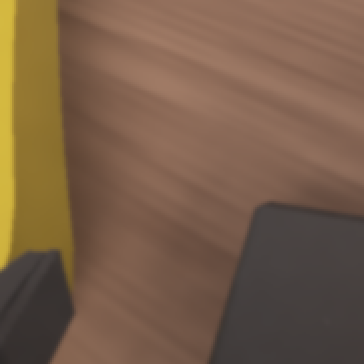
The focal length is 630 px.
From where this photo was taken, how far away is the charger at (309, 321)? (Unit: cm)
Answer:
9.8
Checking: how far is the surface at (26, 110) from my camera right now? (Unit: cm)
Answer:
14.0
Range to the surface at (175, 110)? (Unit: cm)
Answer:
14.9
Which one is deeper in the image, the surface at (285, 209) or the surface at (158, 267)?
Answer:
surface at (158, 267)
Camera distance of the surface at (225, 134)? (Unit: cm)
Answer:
14.1
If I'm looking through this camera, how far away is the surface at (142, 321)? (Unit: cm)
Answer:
12.7
